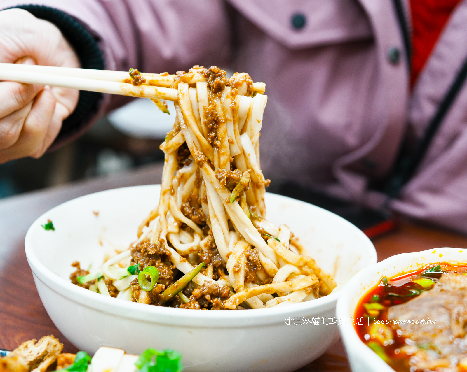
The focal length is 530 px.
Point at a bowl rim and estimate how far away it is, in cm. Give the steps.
Pixel: (172, 312)
Edges: (35, 276), (332, 307)
Span in pixels = √((332 − 35)² + (307 − 276)²) = 299 px
True span ≈ 15.0 cm
Distance = focal length × true span ÷ span in pixels = 530 × 15.0 ÷ 299 = 26.6 cm
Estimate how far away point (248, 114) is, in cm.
34.5
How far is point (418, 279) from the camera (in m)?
0.29
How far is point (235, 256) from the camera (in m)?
0.34
